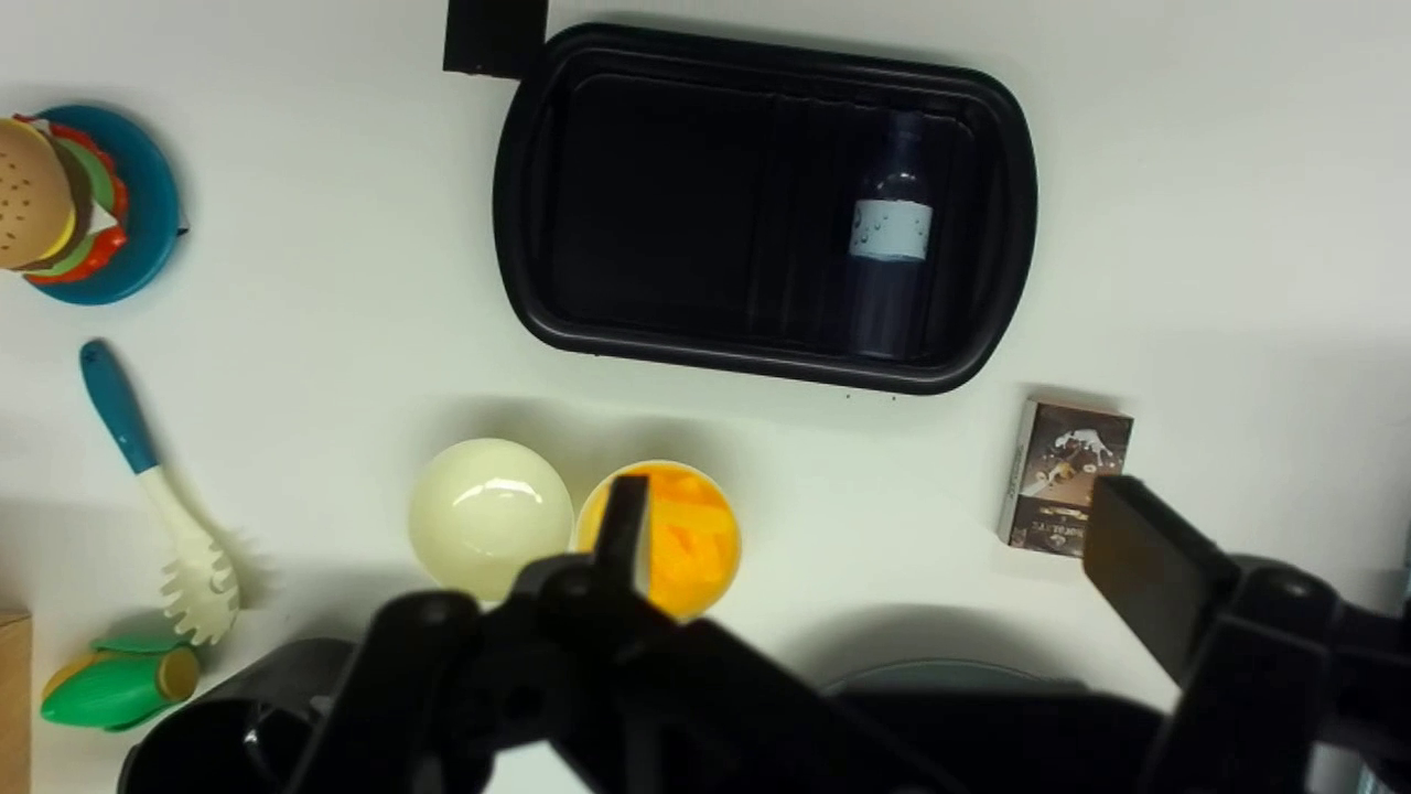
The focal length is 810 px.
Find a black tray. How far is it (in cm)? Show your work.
Position in the image: (688, 141)
Opposite edges: (495, 175), (1032, 243)
Apparent size = sqrt((1032 - 495)**2 + (243 - 175)**2) = 541 px
True size ~ 25.9 cm
Depth = focal length * true size / apparent size = 810 * 25.9 / 541 = 38.8 cm
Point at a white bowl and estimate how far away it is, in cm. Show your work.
Position in the image: (492, 505)
Opposite edges: (423, 563), (550, 465)
Apparent size = sqrt((550 - 423)**2 + (563 - 465)**2) = 160 px
True size ~ 7.9 cm
Depth = focal length * true size / apparent size = 810 * 7.9 / 160 = 40.0 cm
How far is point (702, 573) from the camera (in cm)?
40.9
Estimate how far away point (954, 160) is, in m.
0.395
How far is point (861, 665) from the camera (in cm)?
44.7
